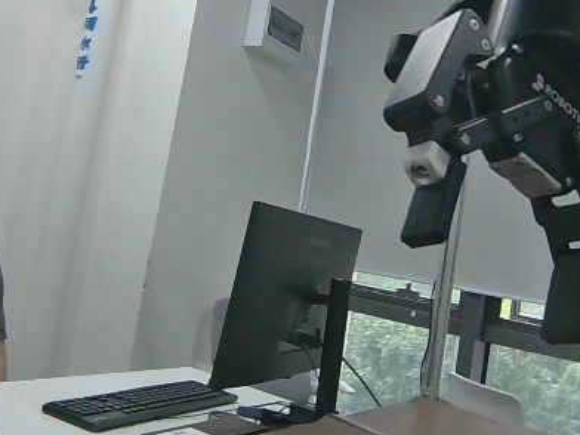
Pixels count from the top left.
Query: Which object lies further away from the lens, the spot at (120, 389) or the spot at (166, 54)?
Result: spot at (166, 54)
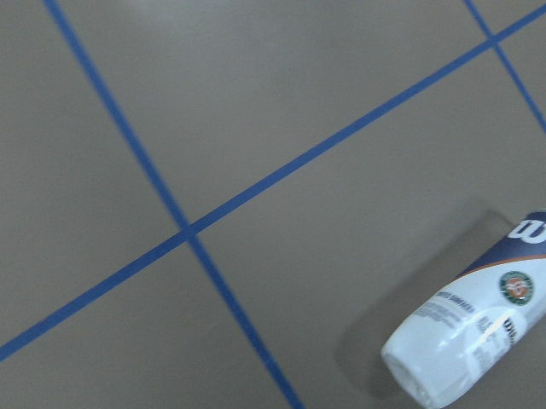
Query: Which object lies further away from the lens, the spot at (524, 70) or the spot at (295, 250)?
Result: spot at (524, 70)
